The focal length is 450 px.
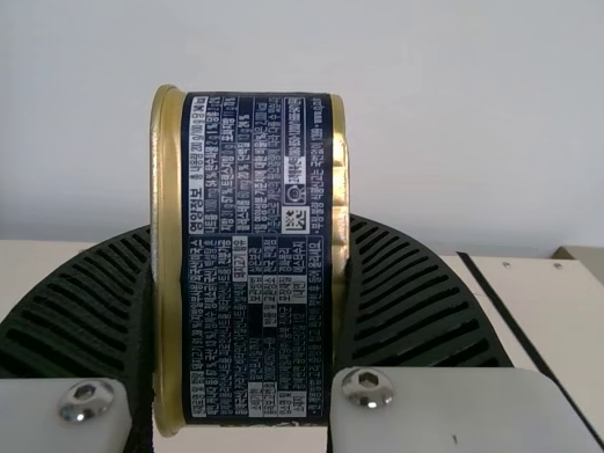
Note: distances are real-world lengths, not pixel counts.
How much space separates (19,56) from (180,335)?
49.4 centimetres

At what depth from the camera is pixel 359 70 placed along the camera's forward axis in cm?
58.9

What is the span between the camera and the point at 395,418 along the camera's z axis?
0.208 ft

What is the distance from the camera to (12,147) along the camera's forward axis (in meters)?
0.522

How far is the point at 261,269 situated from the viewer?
10.4 cm

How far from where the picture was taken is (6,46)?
45.2 centimetres

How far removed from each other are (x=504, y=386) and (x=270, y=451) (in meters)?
0.444

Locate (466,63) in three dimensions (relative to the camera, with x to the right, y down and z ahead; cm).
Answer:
(22.5, -22.3, 61.5)

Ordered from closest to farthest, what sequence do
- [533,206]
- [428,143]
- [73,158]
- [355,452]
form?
[355,452] → [73,158] → [428,143] → [533,206]

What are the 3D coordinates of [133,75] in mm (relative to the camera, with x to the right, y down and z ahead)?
(-195, -175, 513)

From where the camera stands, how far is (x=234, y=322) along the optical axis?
0.105 m

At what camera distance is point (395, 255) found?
110 millimetres

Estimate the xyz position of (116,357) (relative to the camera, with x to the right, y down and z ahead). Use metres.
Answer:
(-0.033, 0.023, 0.079)

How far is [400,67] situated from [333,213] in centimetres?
55.1

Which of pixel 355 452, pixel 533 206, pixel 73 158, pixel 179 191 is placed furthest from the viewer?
pixel 533 206

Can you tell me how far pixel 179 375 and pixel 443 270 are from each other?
65mm

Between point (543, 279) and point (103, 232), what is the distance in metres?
0.767

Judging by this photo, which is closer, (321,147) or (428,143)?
(321,147)

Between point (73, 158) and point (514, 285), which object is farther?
point (514, 285)

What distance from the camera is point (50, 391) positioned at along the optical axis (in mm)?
65

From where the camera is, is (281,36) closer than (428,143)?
Yes

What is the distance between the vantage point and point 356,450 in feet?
0.194

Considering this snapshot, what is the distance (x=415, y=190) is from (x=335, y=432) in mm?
733
